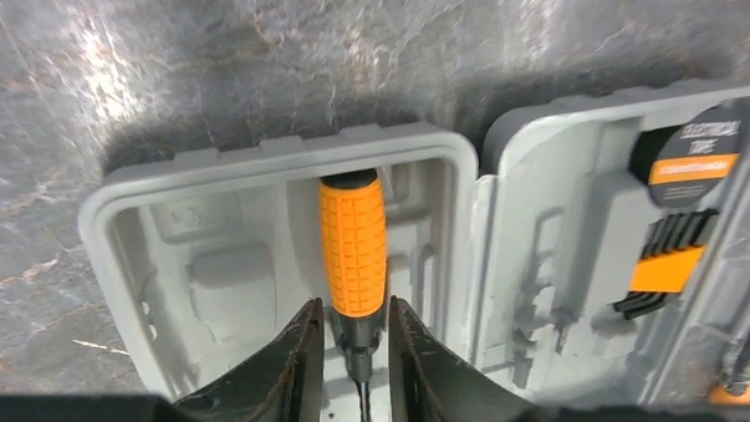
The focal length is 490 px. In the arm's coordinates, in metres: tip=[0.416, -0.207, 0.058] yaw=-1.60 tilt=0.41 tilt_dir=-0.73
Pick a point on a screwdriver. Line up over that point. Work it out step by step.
Screwdriver: pixel (350, 196)
Where the gripper would land: (338, 271)
Gap right in the image ≈ 0.004 m
Gap up in the image ≈ 0.028 m
Image right, in the arm's axes = (cos(yaw), sin(yaw)) = (cos(-1.60), sin(-1.60)) = (-0.029, -1.000)
Image up, in the arm's axes = (-sin(yaw), cos(yaw)) = (1.000, -0.029)
Move = gap right × image right + gap up × image up = 0.004 × (-0.029, -1.000) + 0.028 × (1.000, -0.029) = (0.028, -0.005) m
Target = tip + move = (0.416, -0.207) + (0.028, -0.005) = (0.444, -0.212) m
Distance to move = √(0.028² + (-0.005)²) = 0.028 m
Lined up before the move (within 0.02 m)? 0.028 ≥ 0.02, so no
